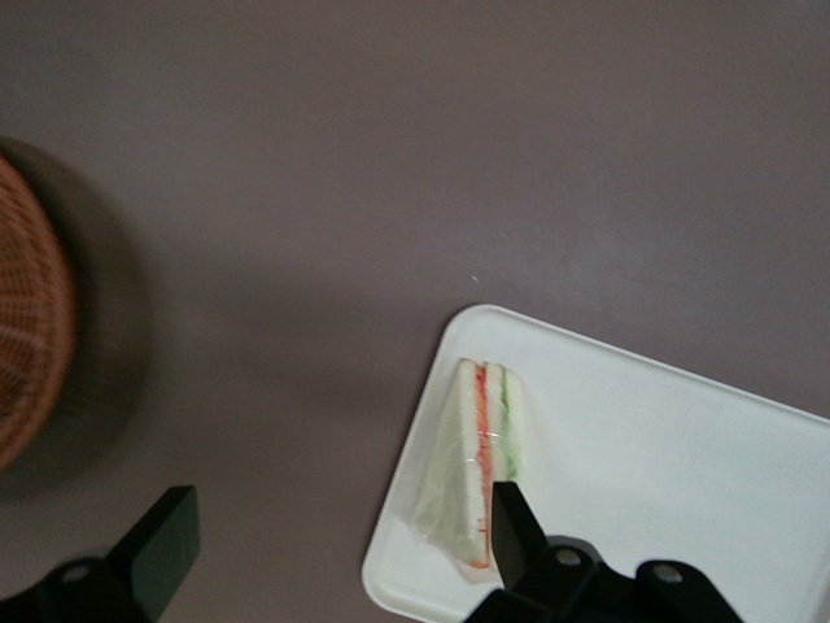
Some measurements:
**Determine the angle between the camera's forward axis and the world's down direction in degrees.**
5°

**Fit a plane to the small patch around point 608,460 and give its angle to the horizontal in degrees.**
0°

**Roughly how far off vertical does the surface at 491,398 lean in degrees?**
52°

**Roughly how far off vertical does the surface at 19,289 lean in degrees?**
83°

